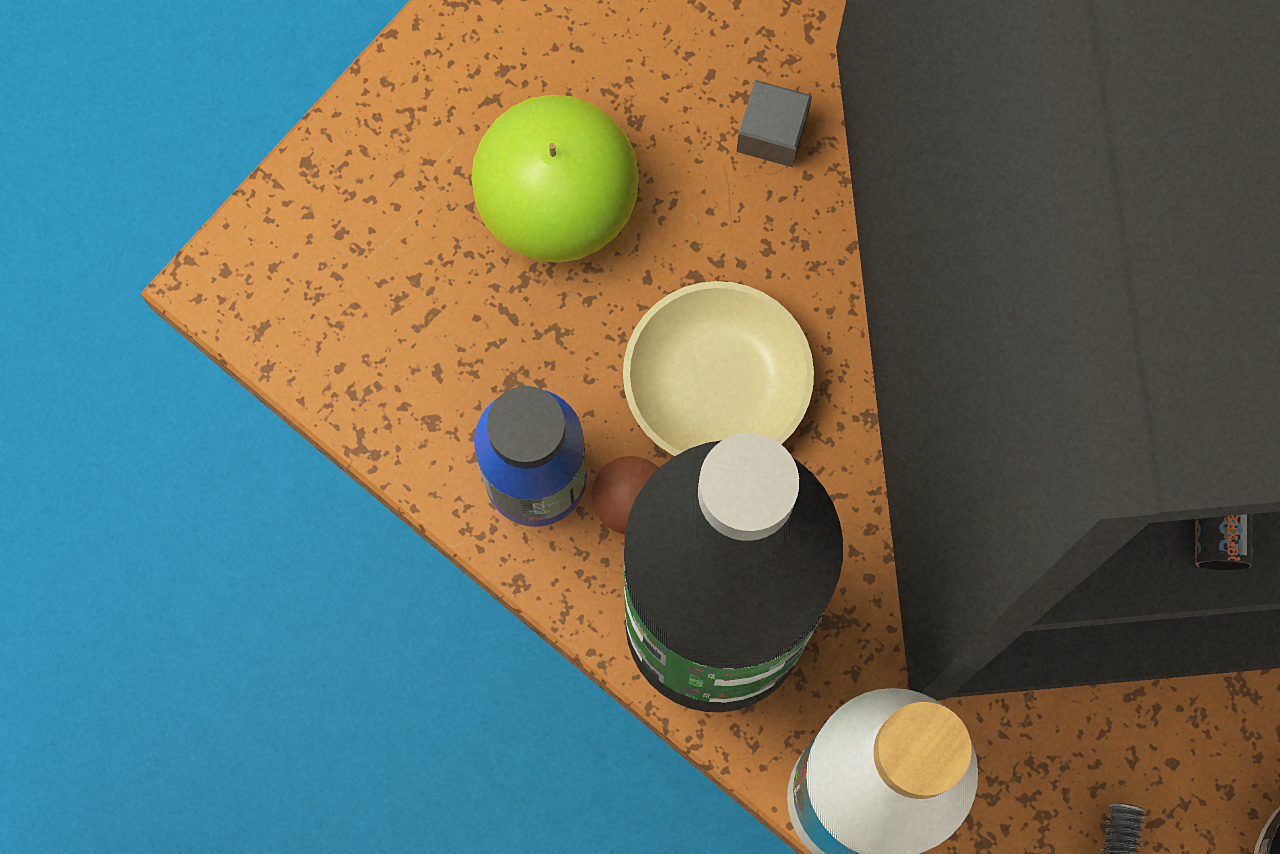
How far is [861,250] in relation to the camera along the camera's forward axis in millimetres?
1055

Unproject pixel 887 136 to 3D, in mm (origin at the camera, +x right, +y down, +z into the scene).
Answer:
(95, -112, 940)

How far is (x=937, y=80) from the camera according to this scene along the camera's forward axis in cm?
80.6

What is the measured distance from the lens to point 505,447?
0.939m

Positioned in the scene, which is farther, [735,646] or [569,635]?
[569,635]

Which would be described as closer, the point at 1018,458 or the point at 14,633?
the point at 1018,458

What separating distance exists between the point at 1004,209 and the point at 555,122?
0.342m

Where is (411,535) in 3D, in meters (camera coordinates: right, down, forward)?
(-0.171, 0.081, 1.826)

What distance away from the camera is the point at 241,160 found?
1890 millimetres

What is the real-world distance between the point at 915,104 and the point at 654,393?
8.94 inches

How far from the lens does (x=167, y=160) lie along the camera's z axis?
1.890 meters

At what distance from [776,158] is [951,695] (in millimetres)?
244

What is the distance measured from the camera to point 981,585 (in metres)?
0.805

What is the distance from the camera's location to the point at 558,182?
100.3cm

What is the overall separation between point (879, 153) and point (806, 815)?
261mm

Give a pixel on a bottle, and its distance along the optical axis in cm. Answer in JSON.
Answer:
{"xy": [728, 571], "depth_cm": 79.5}

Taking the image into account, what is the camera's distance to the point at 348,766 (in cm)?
178.9

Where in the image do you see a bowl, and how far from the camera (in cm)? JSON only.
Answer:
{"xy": [717, 367], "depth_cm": 104.8}

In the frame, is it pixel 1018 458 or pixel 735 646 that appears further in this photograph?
pixel 735 646
